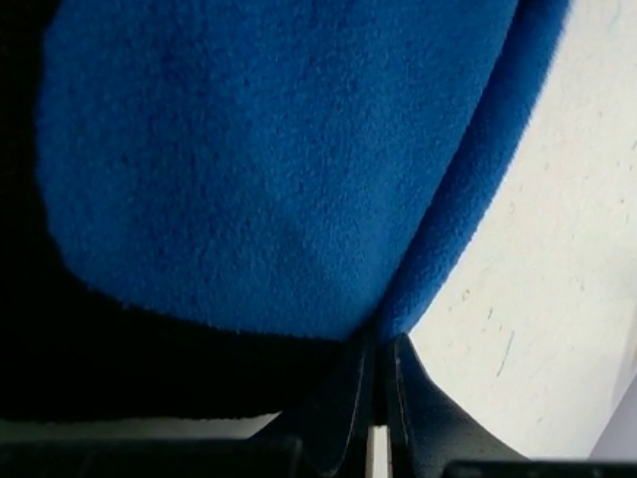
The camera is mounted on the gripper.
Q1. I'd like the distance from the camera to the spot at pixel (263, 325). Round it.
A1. Roughly 5 inches from the viewpoint.

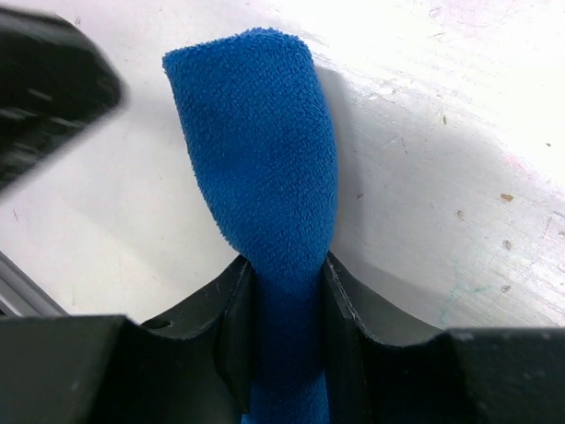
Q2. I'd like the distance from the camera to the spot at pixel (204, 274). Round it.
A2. Roughly 7 inches from the viewpoint.

